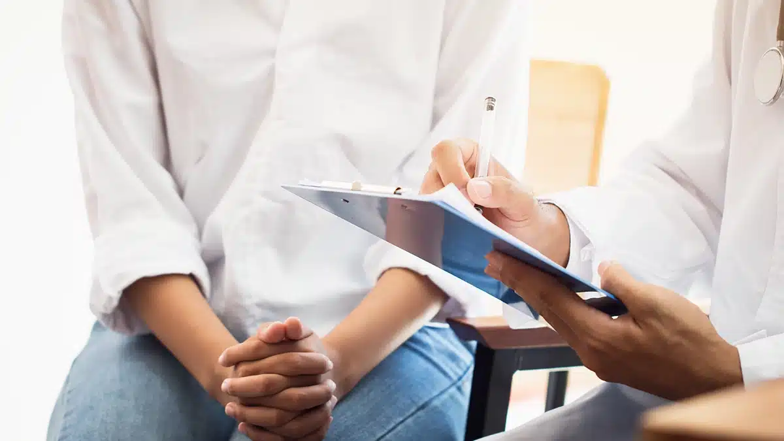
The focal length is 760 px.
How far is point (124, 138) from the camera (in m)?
0.879
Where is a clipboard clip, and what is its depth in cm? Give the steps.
Position in the image: (357, 187)
Edges: (299, 182), (410, 191)
Apparent size = √((410 − 299)² + (191 − 182)²) = 111 px
True size ≈ 8.8 cm
Depth = focal length × true size ÷ apparent size = 760 × 8.8 ÷ 111 = 60.3 cm
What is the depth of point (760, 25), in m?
0.707
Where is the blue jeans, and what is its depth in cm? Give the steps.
Position in the image: (188, 412)
Edges: (59, 396), (467, 393)
Apparent size = √((467 − 59)² + (396 − 393)²) = 408 px
True size ≈ 41.5 cm
Depth = focal length × true size ÷ apparent size = 760 × 41.5 ÷ 408 = 77.3 cm
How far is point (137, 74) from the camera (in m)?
0.896
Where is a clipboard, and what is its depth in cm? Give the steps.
Position in the image: (442, 235)
Edges: (282, 186), (626, 311)
Apparent size = √((626 − 282)² + (311 − 186)²) = 366 px
True size ≈ 28.8 cm
Depth = focal length × true size ÷ apparent size = 760 × 28.8 ÷ 366 = 59.8 cm
